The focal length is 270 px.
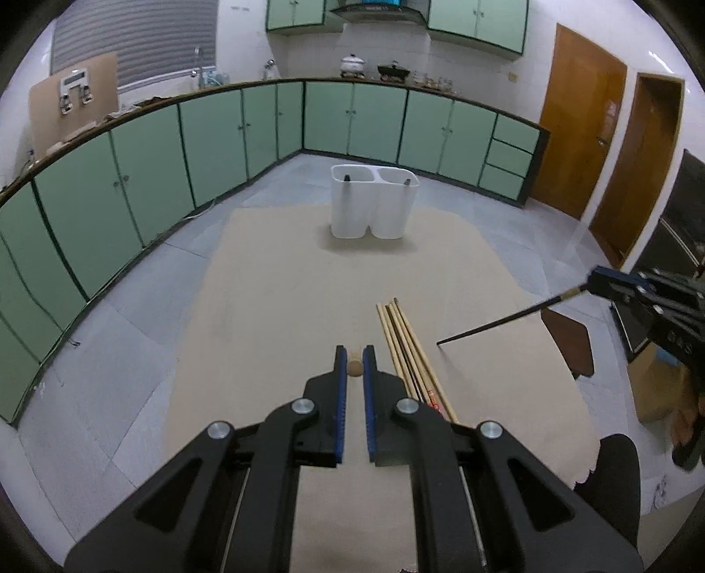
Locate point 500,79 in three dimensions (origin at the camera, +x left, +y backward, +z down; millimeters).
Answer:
(-1375, -1679, -1976)

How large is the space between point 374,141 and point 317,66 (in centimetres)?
122.4

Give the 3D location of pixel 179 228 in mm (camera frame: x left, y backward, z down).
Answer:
(1063, -1380, -376)

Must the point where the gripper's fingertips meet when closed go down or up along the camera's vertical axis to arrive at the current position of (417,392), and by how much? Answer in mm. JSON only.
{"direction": "down", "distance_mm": 87}

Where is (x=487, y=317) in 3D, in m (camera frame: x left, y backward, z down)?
(-0.215, -0.398, 0.044)

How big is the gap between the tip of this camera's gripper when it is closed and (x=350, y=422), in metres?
0.18

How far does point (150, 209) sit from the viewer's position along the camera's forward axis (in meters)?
1.10

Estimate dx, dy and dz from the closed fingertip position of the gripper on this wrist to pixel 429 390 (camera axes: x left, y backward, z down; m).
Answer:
(-0.090, -0.170, 0.085)

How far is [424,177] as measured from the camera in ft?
7.15

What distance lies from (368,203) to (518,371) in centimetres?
36.2

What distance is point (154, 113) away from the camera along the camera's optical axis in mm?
848

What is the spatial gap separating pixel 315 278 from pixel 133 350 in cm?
93.4

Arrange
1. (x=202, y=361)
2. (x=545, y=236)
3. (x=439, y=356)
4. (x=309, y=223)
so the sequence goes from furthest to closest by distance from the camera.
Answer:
(x=545, y=236) > (x=309, y=223) > (x=439, y=356) > (x=202, y=361)

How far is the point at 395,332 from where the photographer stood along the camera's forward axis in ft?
1.18

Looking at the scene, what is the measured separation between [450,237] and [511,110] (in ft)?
8.03

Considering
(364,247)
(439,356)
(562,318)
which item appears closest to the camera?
(439,356)

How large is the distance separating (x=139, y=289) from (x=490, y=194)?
8.544 feet

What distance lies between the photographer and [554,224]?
76.97 inches

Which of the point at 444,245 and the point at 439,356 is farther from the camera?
the point at 444,245

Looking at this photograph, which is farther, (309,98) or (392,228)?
(309,98)

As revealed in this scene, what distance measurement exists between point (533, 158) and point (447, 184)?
2.708 ft

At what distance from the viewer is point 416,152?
207.2cm

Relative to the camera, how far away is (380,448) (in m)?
0.07

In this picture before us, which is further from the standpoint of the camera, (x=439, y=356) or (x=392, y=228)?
(x=392, y=228)

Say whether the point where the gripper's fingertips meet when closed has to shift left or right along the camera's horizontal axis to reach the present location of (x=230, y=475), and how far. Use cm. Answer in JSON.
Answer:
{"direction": "left", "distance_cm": 3.2}

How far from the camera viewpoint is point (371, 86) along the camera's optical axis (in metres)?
1.77

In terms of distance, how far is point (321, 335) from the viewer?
0.35m
